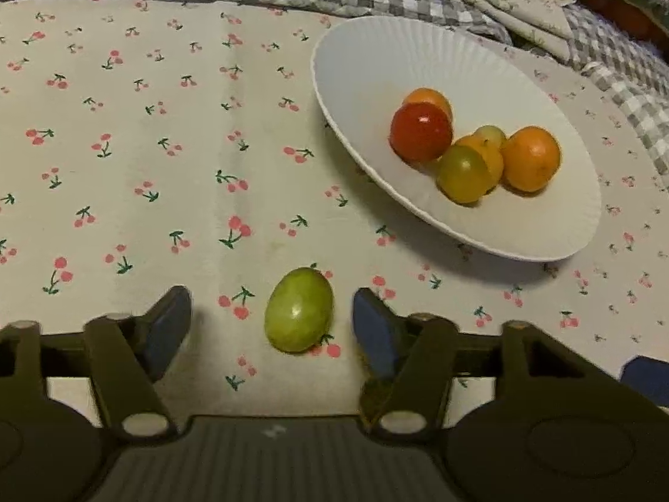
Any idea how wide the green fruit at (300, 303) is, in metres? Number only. 0.027
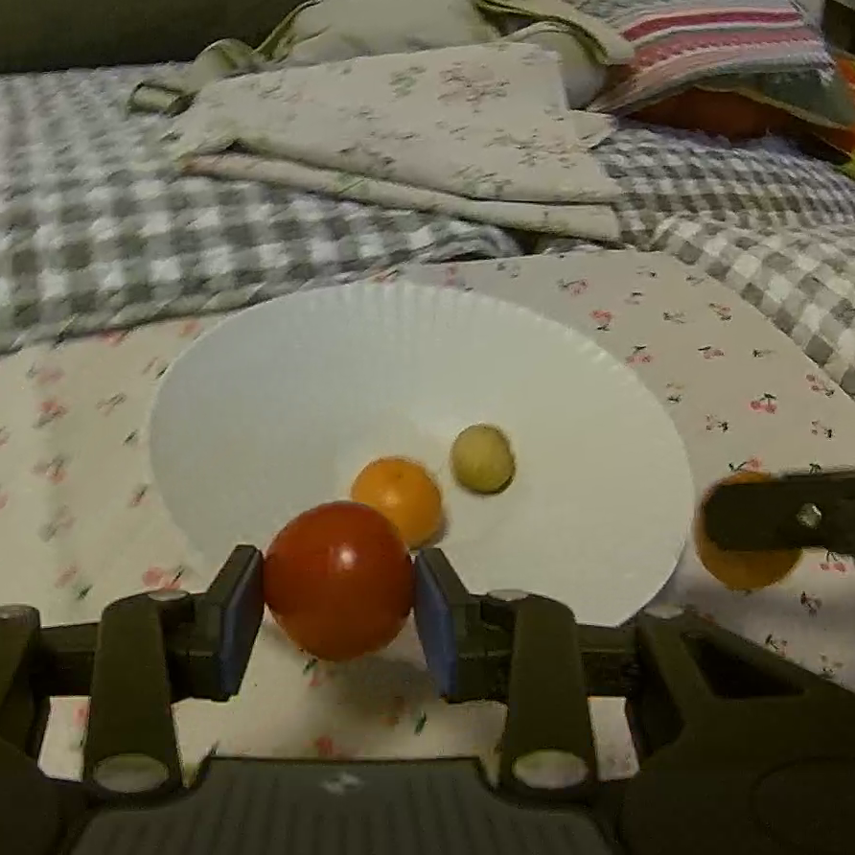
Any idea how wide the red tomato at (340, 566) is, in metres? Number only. 0.030
